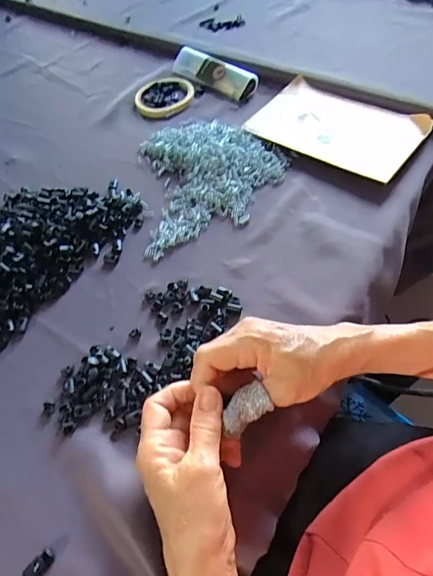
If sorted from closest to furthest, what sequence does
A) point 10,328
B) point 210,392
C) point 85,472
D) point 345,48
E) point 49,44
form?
point 210,392 → point 85,472 → point 10,328 → point 345,48 → point 49,44

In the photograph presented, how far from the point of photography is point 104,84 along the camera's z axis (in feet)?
2.23

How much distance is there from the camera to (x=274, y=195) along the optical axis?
0.48 metres

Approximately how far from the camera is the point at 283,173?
0.50m

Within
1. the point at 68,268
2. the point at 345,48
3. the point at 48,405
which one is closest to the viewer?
the point at 48,405

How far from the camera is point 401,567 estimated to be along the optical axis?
0.802ft

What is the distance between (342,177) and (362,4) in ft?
1.74

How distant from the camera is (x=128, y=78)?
2.249ft

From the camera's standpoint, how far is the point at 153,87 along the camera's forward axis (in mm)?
648

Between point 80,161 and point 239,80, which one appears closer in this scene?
point 80,161

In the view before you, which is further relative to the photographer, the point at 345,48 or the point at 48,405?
the point at 345,48

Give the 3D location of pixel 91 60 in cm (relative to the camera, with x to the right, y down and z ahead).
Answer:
(-22.7, -41.5, 71.5)

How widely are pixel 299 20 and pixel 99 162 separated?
0.49 metres

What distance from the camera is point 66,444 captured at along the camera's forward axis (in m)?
0.32

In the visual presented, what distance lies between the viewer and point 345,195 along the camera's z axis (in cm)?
47.1

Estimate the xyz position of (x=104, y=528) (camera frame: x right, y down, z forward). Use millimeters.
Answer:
(-80, 172, 281)

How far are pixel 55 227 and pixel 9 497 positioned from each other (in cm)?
26.2

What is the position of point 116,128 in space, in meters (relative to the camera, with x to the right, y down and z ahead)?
(-0.150, -0.240, 0.591)

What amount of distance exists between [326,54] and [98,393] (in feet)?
2.29

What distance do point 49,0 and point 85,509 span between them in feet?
3.50

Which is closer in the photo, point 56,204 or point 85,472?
point 85,472

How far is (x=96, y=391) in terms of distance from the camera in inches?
13.28

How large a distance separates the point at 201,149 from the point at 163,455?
0.38 meters
